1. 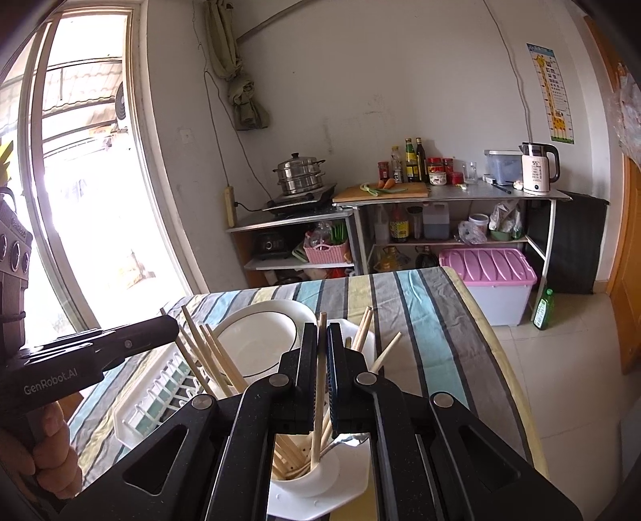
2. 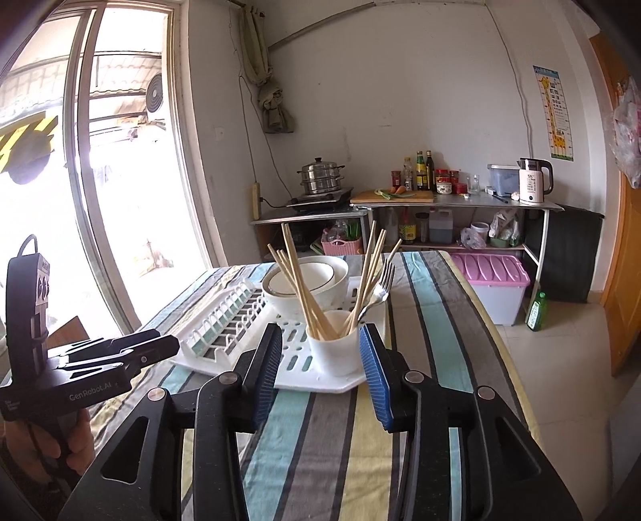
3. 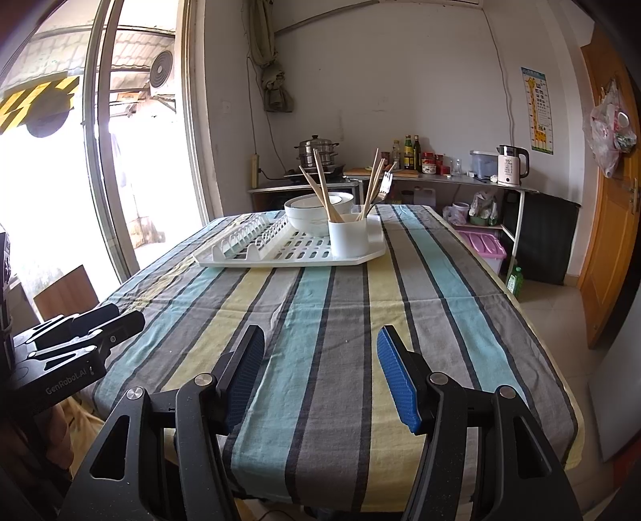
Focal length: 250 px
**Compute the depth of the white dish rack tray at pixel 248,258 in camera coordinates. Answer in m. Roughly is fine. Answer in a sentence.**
The depth of the white dish rack tray at pixel 248,258 is 0.4 metres.

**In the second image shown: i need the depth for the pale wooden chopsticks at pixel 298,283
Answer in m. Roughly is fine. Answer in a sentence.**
The scene depth at the pale wooden chopsticks at pixel 298,283 is 0.3 metres.

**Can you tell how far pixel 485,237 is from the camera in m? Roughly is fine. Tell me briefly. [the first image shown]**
Pixel 485,237 lies at roughly 1.1 metres from the camera.

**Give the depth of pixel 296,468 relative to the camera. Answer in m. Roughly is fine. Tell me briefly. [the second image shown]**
The range from the camera to pixel 296,468 is 0.2 metres.

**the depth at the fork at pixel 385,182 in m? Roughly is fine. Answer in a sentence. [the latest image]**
The estimated depth of the fork at pixel 385,182 from the camera is 0.4 metres.

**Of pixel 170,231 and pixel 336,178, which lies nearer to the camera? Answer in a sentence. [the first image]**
Of pixel 170,231 and pixel 336,178, the shallower in depth is pixel 170,231.

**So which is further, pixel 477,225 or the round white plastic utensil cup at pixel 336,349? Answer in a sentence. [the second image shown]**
Comparing how far pixel 477,225 and the round white plastic utensil cup at pixel 336,349 are from the camera, the farther is pixel 477,225.

